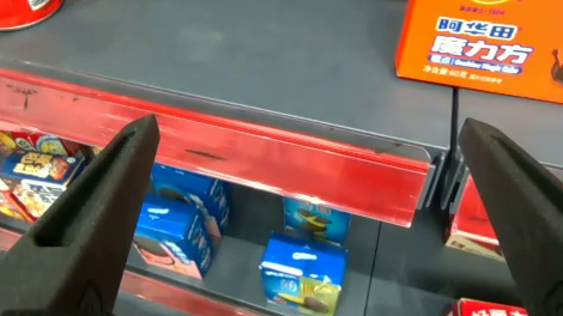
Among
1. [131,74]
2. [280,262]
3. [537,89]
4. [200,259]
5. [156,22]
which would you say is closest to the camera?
[537,89]

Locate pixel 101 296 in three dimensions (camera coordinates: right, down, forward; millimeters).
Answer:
(-37, 28, 82)

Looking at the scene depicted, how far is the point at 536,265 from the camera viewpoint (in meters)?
0.085

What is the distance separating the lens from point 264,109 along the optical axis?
0.228m

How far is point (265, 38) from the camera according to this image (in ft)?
0.880

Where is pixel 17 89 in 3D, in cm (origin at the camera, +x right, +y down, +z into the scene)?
(-18.0, -4.7, 26.5)

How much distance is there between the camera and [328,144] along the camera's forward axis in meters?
0.213

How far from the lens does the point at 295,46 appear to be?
0.262 m

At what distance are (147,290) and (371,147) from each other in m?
0.538

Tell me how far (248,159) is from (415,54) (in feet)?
0.373

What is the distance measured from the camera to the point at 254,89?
23.9cm

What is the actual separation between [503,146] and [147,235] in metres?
0.493

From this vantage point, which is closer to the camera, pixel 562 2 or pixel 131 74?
pixel 562 2

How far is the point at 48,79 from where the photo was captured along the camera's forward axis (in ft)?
0.836

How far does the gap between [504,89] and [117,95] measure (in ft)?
0.769

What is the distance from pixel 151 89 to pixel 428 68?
168mm

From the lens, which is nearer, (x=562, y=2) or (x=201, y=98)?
(x=562, y=2)

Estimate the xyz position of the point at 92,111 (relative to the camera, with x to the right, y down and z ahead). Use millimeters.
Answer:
(-123, -30, 254)

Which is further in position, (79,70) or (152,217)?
(152,217)

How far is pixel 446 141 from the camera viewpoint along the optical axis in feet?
0.676

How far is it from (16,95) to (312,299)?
0.398 m

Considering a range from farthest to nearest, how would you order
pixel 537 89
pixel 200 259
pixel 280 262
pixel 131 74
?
pixel 200 259
pixel 280 262
pixel 131 74
pixel 537 89

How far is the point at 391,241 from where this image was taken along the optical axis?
627mm
